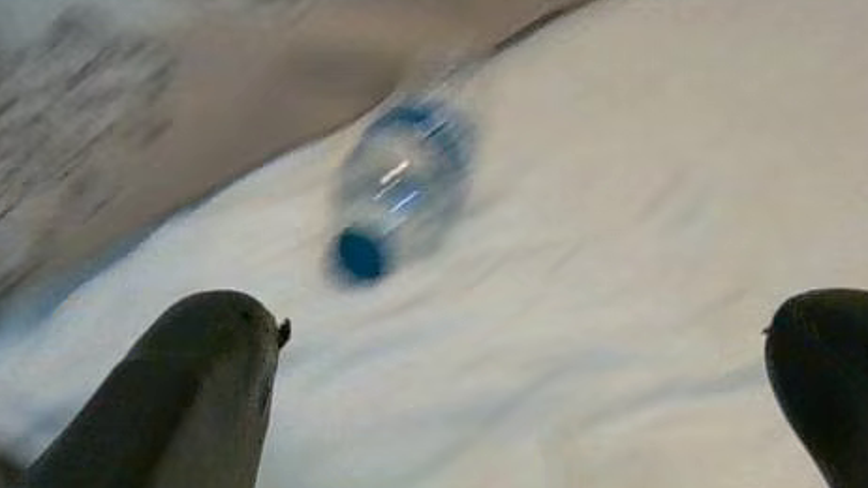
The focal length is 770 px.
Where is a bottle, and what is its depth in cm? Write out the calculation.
Position in the image: (401, 188)
Endpoints: (337, 180), (461, 205)
Size in pixels = √((461 − 337)² + (205 − 180)²) = 126 px
True size ≈ 7.3 cm
Distance = focal length × true size ÷ size in pixels = 770 × 7.3 ÷ 126 = 44.6 cm
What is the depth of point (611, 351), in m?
0.360
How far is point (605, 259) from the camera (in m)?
0.420
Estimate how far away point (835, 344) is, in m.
0.089
